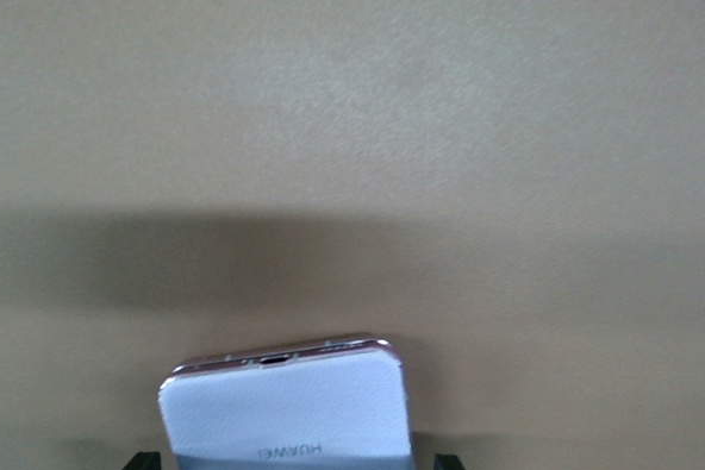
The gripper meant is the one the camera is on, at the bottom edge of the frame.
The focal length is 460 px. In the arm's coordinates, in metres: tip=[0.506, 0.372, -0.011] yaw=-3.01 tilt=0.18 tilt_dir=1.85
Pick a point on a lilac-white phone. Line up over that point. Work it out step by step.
Lilac-white phone: at (294, 465)
Going straight down, the gripper lands at: (298, 465)
Offset right in the picture ≈ 0.000 m
Offset up in the picture ≈ 0.014 m
Picture right, in the arm's axes = (cos(yaw), sin(yaw)) = (cos(-3.01), sin(-3.01)) = (-0.991, -0.131)
Picture up, in the arm's axes = (-sin(yaw), cos(yaw)) = (0.131, -0.991)
Move = offset right · picture right + offset up · picture up = 0.000 · (-0.991, -0.131) + 0.014 · (0.131, -0.991) = (0.002, -0.014) m
Target = tip + move = (0.506, 0.372) + (0.002, -0.014) = (0.508, 0.358) m
Distance to move = √(0.002² + (-0.014)²) = 0.014 m
Lined up before the move (within 0.02 m)? 0.014 < 0.02, so yes
